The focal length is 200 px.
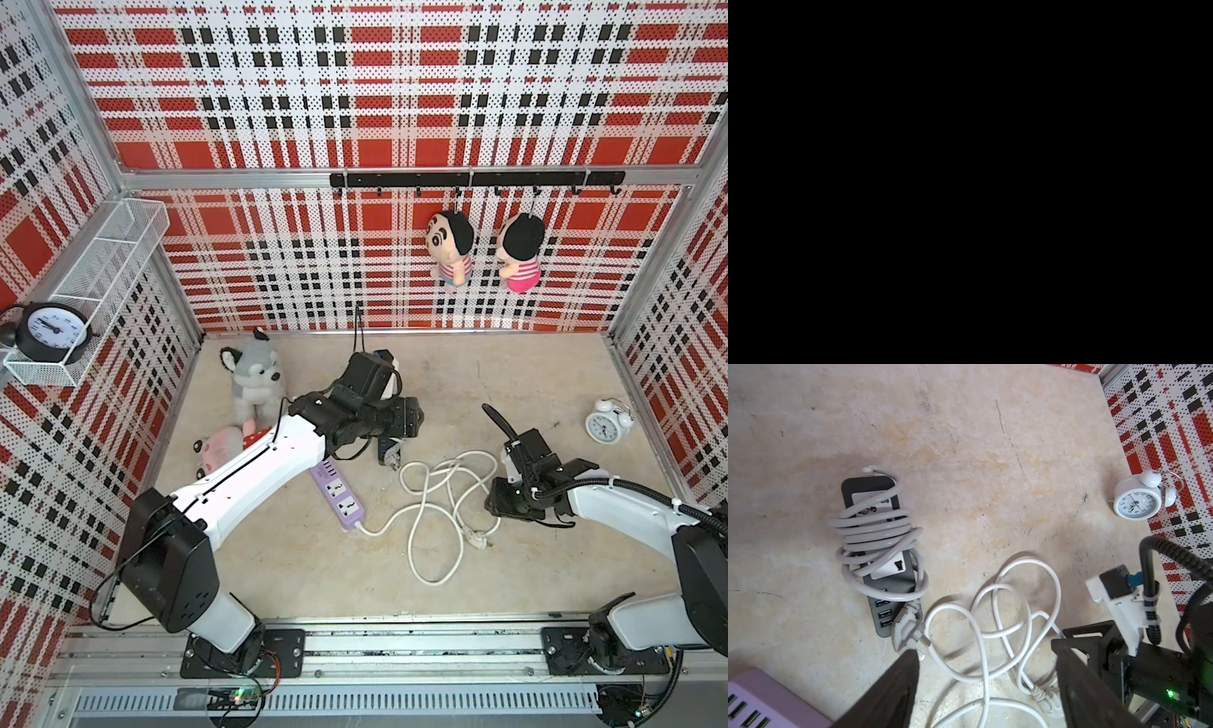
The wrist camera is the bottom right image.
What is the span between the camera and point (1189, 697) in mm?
182

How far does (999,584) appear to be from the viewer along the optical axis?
31.4 centimetres

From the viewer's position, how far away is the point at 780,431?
10.22 inches

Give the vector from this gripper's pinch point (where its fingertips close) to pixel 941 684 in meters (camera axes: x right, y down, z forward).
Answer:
(-0.044, 0.117, 0.172)

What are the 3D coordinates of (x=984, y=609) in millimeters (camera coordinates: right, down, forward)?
(22, 88, 304)

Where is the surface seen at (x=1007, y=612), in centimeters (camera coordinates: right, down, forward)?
(5.8, 9.7, 31.5)

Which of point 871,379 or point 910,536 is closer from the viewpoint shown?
point 910,536

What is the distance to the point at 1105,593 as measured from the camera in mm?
241

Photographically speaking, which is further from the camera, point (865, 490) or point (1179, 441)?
point (1179, 441)

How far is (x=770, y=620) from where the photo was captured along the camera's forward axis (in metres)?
0.23

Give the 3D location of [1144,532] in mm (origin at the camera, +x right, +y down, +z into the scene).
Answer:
(433, -31, 473)

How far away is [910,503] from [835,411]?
14.6 centimetres

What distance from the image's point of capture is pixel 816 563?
0.814 ft

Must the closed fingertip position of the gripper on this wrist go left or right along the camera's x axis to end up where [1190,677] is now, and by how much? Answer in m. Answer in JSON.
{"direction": "right", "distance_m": 0.211}

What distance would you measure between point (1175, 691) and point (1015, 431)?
1.354 feet

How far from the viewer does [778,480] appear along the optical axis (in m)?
0.25

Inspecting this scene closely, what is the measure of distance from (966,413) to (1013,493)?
0.15 metres

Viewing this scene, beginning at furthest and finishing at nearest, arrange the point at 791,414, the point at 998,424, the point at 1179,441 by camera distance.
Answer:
the point at 1179,441 > the point at 998,424 > the point at 791,414

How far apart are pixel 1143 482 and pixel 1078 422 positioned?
0.653 feet

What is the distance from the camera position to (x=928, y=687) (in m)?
0.26

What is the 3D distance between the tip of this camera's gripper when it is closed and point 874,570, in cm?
15.3

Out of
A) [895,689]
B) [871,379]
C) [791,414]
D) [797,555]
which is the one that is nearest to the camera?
[895,689]

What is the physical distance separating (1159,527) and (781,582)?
792 millimetres

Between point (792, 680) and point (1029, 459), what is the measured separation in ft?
1.44

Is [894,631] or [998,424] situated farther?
[998,424]

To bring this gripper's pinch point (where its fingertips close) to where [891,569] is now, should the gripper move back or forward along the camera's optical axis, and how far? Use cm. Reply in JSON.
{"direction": "forward", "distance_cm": 13.5}

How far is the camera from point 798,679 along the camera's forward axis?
0.741 ft
